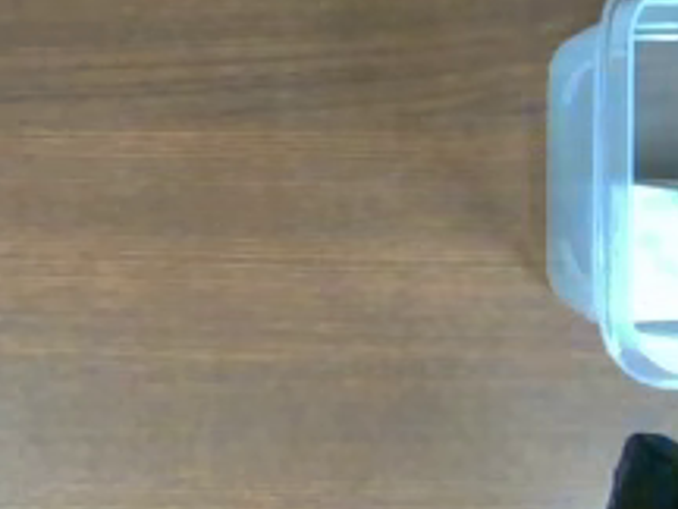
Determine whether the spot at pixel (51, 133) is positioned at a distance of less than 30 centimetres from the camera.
no

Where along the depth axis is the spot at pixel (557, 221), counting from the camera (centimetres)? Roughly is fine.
44 centimetres

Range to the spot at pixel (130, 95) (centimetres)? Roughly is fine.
42 centimetres

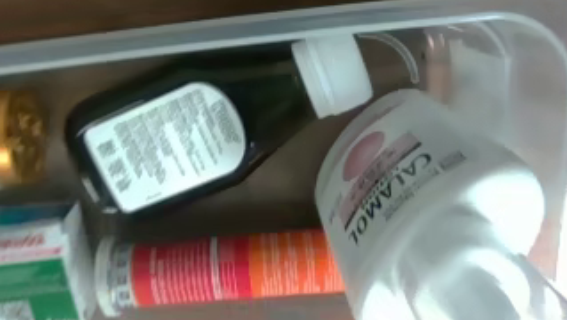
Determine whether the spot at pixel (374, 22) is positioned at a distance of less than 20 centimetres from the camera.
yes

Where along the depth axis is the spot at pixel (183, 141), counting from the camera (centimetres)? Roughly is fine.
21 centimetres

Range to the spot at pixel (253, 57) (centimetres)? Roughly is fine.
22 centimetres

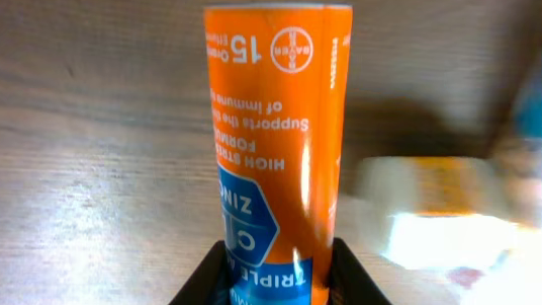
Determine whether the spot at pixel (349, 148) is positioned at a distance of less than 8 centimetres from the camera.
no

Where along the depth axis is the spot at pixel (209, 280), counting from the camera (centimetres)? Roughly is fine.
7 centimetres

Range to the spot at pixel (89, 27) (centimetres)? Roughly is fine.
12 centimetres

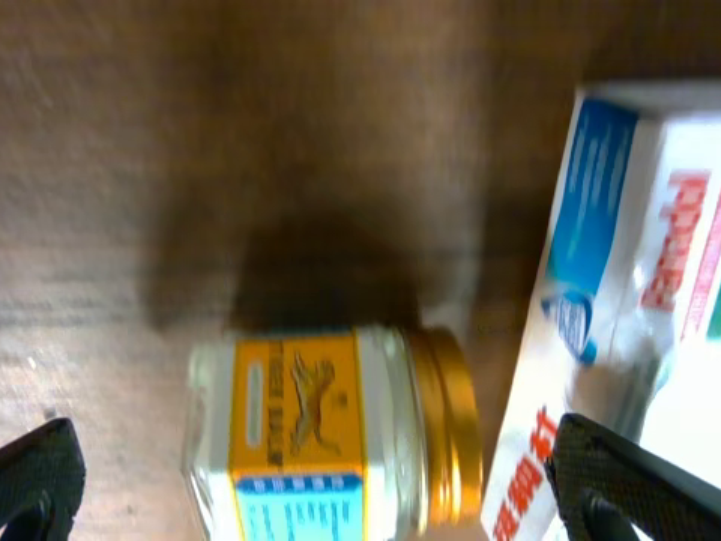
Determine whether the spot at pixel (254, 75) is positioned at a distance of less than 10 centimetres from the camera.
yes

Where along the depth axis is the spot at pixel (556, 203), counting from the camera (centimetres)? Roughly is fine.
10 centimetres

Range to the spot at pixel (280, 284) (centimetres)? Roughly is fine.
11 centimetres

